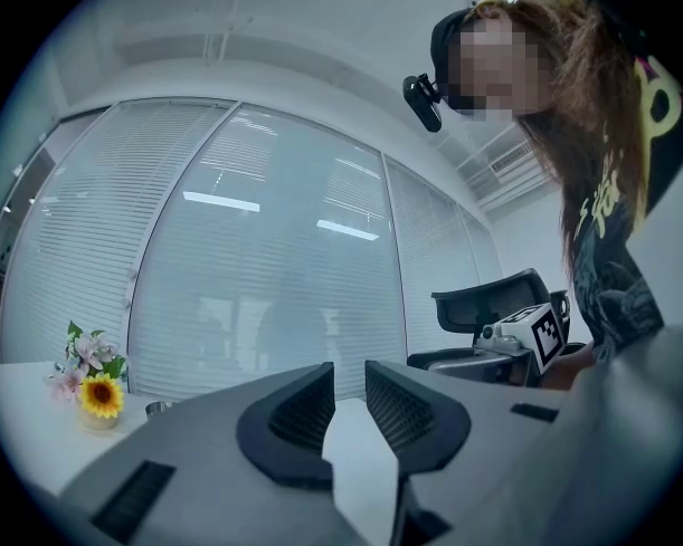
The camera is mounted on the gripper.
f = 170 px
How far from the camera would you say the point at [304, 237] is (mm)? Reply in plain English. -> The camera is 673 millimeters from the point at [304, 237].
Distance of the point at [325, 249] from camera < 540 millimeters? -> nope
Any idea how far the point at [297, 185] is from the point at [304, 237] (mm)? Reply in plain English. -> I'd say 278 millimeters.
